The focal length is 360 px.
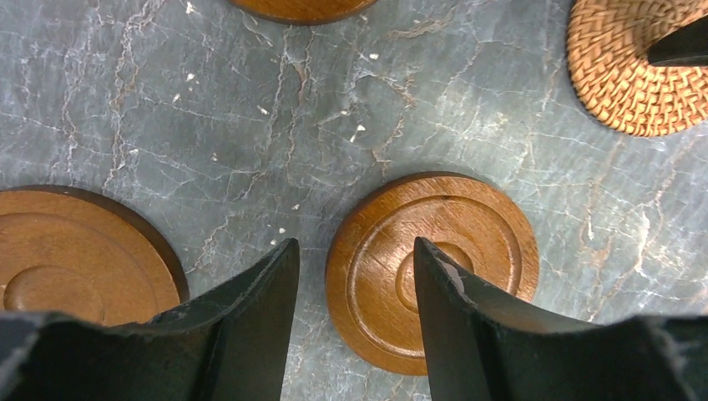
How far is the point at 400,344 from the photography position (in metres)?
0.187

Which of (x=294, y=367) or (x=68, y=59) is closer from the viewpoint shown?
(x=68, y=59)

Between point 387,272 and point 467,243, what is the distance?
42 millimetres

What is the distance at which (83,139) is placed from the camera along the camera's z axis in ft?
0.496

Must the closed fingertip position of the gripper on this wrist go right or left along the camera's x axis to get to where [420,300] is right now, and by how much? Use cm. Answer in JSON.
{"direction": "right", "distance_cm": 2.4}

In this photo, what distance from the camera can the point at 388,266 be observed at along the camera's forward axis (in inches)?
6.88

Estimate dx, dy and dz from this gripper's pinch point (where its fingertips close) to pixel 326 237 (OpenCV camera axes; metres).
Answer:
(-0.014, -0.001, 0.028)

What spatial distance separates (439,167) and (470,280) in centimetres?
8.5

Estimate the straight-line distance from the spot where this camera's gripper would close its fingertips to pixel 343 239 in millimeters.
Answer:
18

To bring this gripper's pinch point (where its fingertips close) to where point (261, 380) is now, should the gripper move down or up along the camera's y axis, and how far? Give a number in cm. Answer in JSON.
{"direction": "down", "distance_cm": 2.8}

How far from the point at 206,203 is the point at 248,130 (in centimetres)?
3.9

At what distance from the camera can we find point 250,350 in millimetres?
83

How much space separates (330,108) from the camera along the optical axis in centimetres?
16.0

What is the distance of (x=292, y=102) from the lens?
15.8 centimetres

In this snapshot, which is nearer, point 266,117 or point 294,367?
point 266,117

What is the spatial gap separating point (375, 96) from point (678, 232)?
7.47 inches

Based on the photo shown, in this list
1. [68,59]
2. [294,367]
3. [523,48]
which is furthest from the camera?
[294,367]

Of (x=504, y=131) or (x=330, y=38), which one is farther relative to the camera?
(x=504, y=131)

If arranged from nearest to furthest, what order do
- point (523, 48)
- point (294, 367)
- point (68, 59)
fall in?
point (68, 59)
point (523, 48)
point (294, 367)

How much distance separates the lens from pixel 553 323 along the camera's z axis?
2.59 inches

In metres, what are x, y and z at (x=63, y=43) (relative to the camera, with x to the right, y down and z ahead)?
(-0.117, -0.062, 0.141)

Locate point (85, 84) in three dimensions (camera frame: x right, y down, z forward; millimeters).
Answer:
(-112, -48, 146)

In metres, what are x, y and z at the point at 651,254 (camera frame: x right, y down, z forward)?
(0.167, 0.030, 0.204)

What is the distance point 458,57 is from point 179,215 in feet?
0.478

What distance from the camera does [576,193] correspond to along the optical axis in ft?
0.615

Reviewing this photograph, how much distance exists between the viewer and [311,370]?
0.196 m

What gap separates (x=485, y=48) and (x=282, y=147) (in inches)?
4.01
